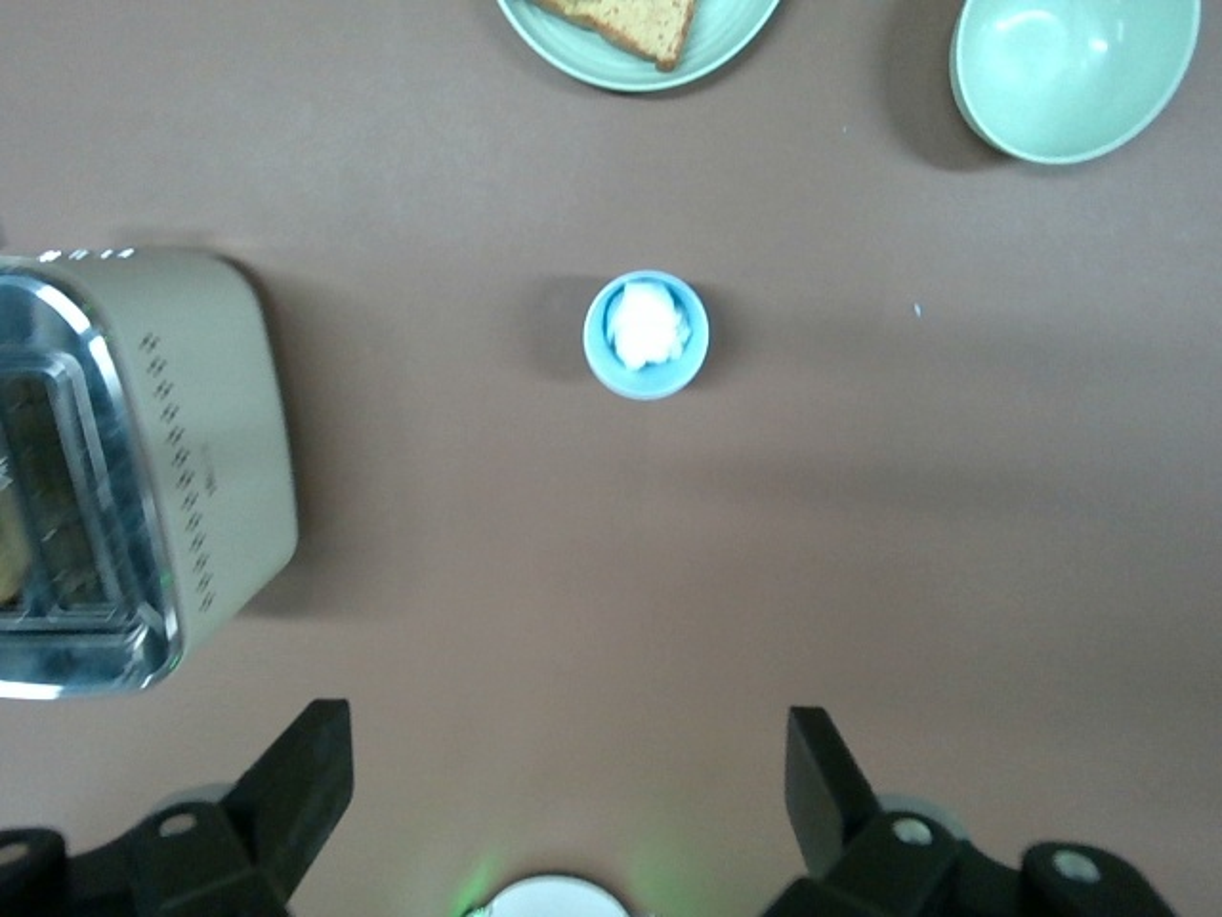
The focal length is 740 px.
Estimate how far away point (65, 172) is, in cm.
51.6
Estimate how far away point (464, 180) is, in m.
0.51
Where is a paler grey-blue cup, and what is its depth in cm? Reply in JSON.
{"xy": [646, 335], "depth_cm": 50.1}
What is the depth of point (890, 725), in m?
0.63
